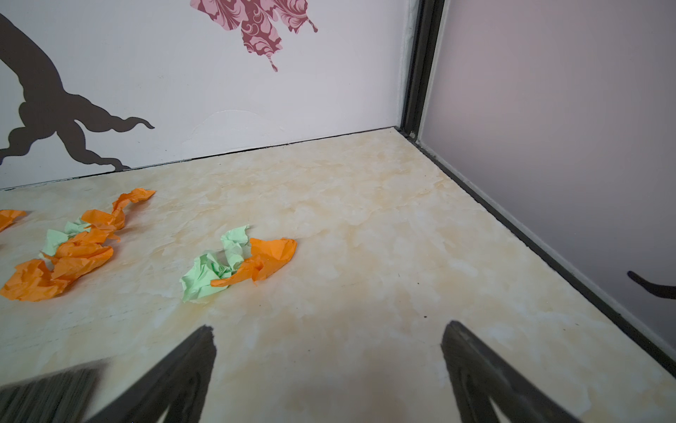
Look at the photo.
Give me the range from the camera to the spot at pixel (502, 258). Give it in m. roughly 0.230m
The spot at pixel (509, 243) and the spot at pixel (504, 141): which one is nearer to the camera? the spot at pixel (509, 243)
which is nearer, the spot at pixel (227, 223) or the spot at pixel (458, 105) the spot at pixel (227, 223)
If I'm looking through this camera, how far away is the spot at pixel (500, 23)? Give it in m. roughly 0.304m
